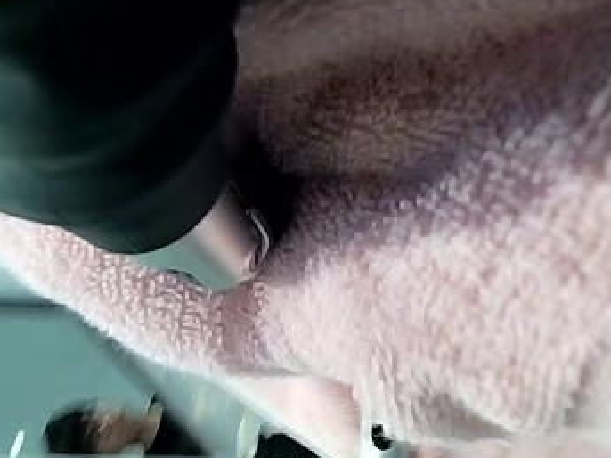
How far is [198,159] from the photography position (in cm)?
8.1

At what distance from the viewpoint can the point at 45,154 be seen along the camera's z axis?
0.207 ft

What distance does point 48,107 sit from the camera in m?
0.058

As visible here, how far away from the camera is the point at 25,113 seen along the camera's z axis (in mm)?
57

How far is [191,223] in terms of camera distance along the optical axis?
87mm

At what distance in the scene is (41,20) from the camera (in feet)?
0.170
